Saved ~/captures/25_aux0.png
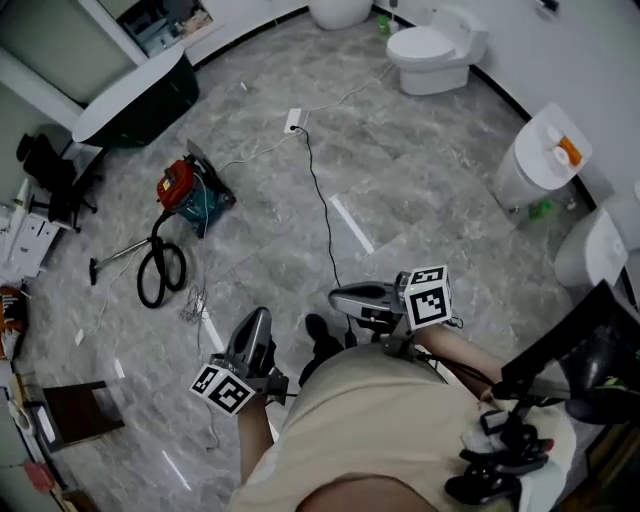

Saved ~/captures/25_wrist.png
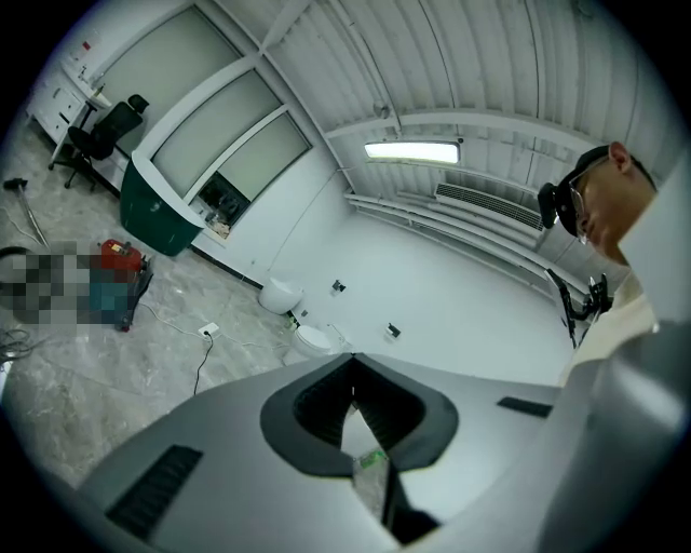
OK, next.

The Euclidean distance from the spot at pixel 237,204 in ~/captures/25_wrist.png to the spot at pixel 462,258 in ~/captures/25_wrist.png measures 11.7 feet.
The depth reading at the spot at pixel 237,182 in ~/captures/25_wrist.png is 6.7 feet.
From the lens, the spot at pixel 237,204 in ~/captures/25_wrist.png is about 7.2 feet away.
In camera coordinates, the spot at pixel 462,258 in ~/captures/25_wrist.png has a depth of 6.9 feet.
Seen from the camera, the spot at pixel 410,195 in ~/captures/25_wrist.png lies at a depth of 7.7 feet.
